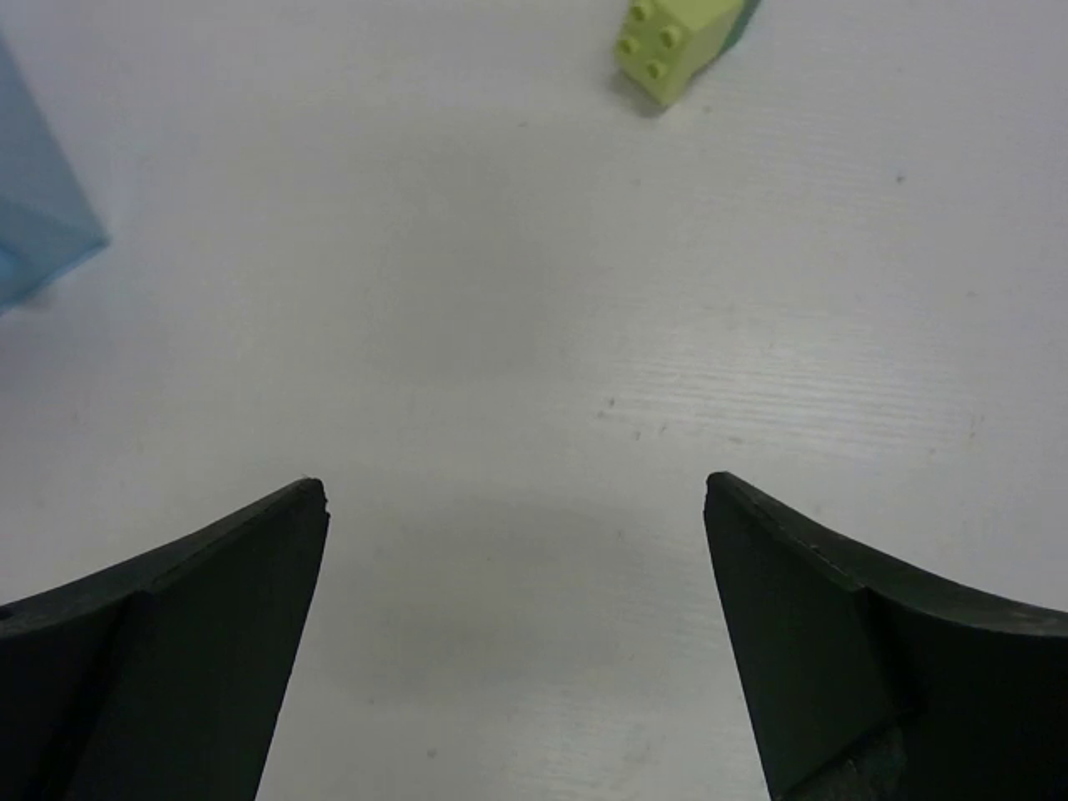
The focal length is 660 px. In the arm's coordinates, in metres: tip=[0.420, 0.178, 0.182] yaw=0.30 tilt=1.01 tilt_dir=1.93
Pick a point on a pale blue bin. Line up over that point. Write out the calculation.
Pale blue bin: at (50, 226)
Where the gripper would land: (558, 493)
Gap right in the image ≈ -0.227 m
Gap up in the image ≈ 0.123 m
Image right, in the arm's axes = (cos(yaw), sin(yaw)) = (cos(0.30), sin(0.30)) = (0.955, 0.296)
Image up, in the arm's axes = (-sin(yaw), cos(yaw)) = (-0.296, 0.955)
Move = gap right × image right + gap up × image up = -0.227 × (0.955, 0.296) + 0.123 × (-0.296, 0.955) = (-0.253, 0.050) m
Target = tip + move = (0.420, 0.178) + (-0.253, 0.050) = (0.167, 0.228) m
Length of the move = √((-0.253)² + 0.050²) = 0.258 m
Lined up already (within 0.02 m)? 0.258 ≥ 0.02, so no
